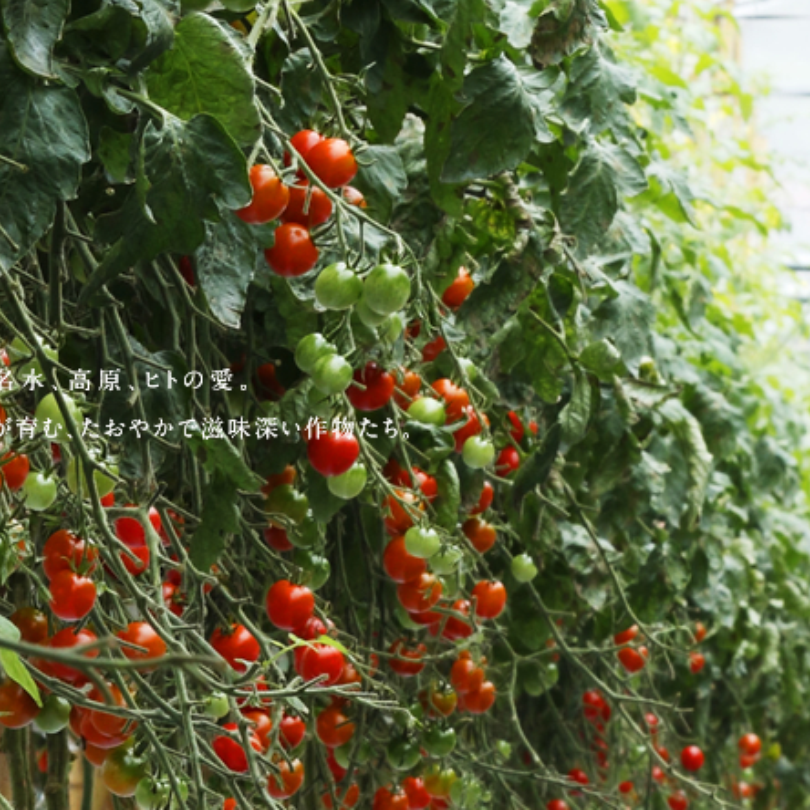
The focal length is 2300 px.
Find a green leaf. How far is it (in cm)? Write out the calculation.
Pixel: (172, 194)
Opposite edges: (90, 292), (225, 128)
Apparent span = sqrt((225 - 90)^2 + (292 - 128)^2) = 212 px
True span ≈ 8.8 cm
Distance from the camera = focal length * true span / apparent span = 2300 * 8.8 / 212 = 95.5 cm
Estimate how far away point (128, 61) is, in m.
0.99
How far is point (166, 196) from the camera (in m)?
0.95
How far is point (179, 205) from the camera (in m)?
0.95
